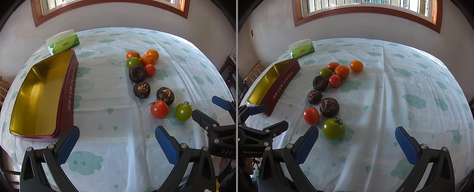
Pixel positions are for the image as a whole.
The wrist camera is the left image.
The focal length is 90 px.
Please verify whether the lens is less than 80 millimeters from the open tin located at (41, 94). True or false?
false

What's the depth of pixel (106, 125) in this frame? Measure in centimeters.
15.2 centimeters

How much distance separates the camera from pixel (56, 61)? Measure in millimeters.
225 millimeters

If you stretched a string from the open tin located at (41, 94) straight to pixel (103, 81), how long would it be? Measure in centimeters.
18.4 centimeters

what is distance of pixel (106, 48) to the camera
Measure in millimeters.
294 millimeters

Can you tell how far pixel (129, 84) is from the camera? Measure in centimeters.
19.8 centimeters

